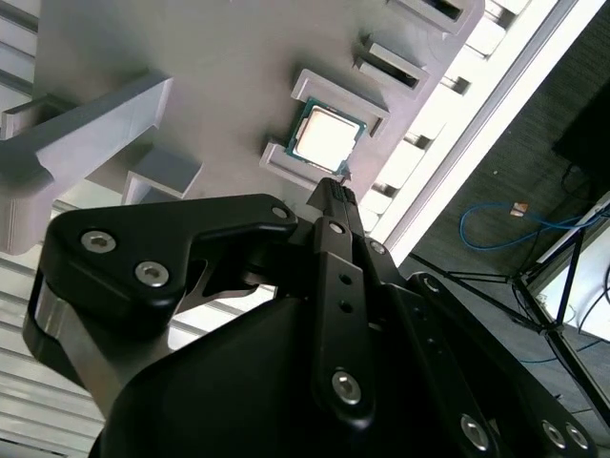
The camera sees the surface at [55, 50] at a depth of 217 mm.
The surface at [222, 169] sits 251 mm from the camera.
The surface at [443, 381] appears at a camera distance of 74 mm.
Between the surface at [351, 64] and the surface at [412, 182], the nearer to the camera turns out to be the surface at [351, 64].
The range from the camera to the surface at [552, 231] is 1234 mm.
